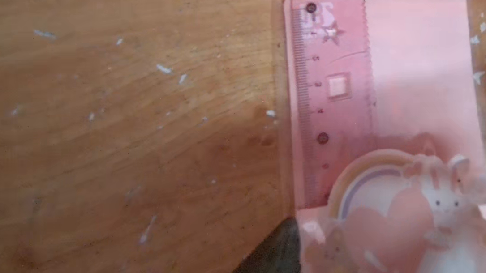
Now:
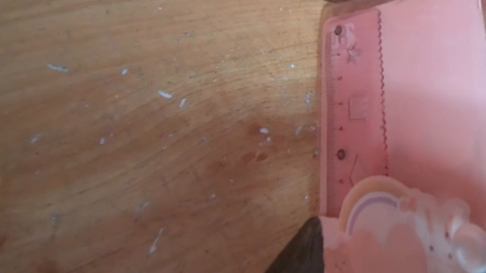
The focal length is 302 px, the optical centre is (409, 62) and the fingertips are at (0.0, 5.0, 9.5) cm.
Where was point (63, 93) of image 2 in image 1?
[50, 62]
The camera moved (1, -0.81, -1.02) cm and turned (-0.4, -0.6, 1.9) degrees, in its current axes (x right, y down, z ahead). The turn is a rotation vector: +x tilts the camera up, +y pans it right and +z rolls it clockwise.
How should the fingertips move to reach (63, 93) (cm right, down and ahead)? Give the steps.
Match in image 1: (50, 62)
Lens distortion: small
Corrected for the turn = (50, 62) rotated by (0.4, 0.6, -1.9) degrees = (58, 72)
Shift in y = 72 - 93 = -21 px
Pixels from centre = 72 - 62 = 10 px
Depth = (focal length × move down - pixels from centre × move ahead) / shift = (302 × (-0.81) - 10 × (-1.02)) / (-21) = (-244.62 - (-10.2)) / (-21) = -234.42 / (-21) = 11.2 cm
Right of the camera = (x - centre x) × depth / focal length = (63 - 409) × 11.2 / 302 = -12.8 cm
Down from the camera = (y - centre y) × depth / focal length = (93 - 62) × 11.2 / 302 = 1.1 cm
From the fingertips = (right, down, depth) - fingertips = (-12.8, 1.1, 11.2) - (0.0, 5.0, 9.5) = (-12.8, -3.9, 1.7) cm
Is that point where the fingertips would close? no
